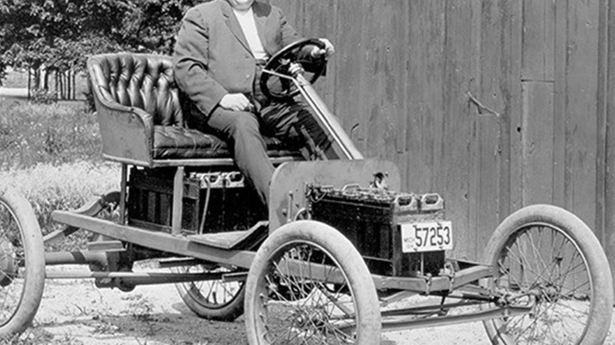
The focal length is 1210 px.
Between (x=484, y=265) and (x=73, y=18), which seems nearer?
(x=484, y=265)

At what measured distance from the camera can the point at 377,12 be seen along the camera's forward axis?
9310 mm

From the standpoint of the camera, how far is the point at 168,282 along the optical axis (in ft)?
22.1

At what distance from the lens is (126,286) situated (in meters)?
6.92

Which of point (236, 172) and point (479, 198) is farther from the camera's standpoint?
point (479, 198)

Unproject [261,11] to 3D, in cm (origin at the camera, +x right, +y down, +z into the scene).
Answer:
(-28, -95, 718)

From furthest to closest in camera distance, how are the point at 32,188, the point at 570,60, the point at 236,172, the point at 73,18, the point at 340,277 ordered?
the point at 73,18 → the point at 32,188 → the point at 570,60 → the point at 236,172 → the point at 340,277

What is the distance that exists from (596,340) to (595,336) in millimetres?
23

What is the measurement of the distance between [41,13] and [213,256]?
123 ft

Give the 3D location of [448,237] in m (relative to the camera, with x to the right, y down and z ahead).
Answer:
(0.65, 0.30, 5.62)

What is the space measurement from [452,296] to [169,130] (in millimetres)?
1873

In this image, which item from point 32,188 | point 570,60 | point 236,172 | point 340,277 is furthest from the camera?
point 32,188

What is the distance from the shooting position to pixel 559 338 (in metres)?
7.16

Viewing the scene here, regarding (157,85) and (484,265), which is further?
(157,85)

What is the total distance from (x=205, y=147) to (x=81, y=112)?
20638mm

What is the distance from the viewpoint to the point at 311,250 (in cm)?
561

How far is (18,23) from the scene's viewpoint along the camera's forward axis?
143 feet

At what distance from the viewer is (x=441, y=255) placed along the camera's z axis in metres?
5.70

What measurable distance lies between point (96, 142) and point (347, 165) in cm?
1343

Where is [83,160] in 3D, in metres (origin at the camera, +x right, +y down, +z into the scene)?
(-3.01, -0.17, 16.25)

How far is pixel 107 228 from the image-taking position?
6758 millimetres

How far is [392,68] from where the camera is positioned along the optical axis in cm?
925

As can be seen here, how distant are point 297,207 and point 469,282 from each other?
35.5 inches
